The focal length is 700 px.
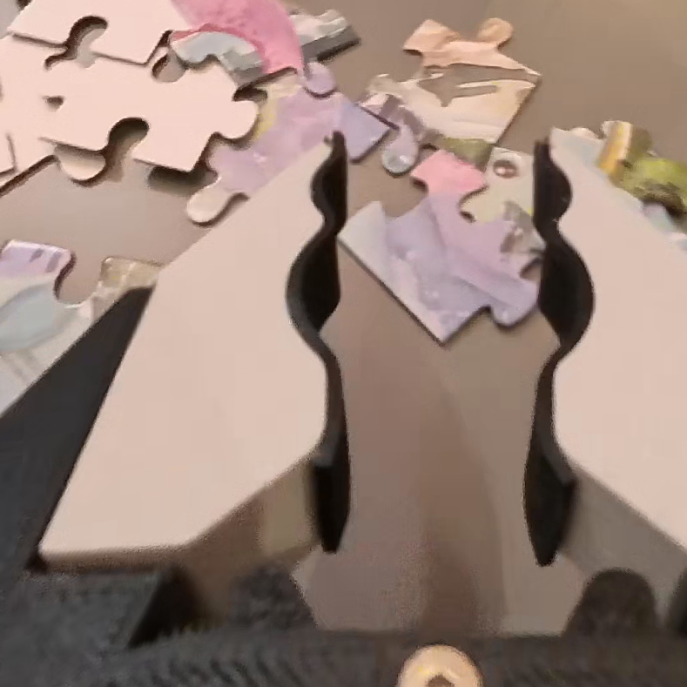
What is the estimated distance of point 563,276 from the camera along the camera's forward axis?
9.9cm

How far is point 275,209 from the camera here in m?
0.110

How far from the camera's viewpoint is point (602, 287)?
9.0 centimetres

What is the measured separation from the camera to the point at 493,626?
169 millimetres

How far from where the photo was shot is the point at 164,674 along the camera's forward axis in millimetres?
59

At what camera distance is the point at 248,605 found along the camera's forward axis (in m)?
0.065

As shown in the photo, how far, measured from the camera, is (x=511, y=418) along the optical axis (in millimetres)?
184

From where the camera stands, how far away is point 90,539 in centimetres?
7.2
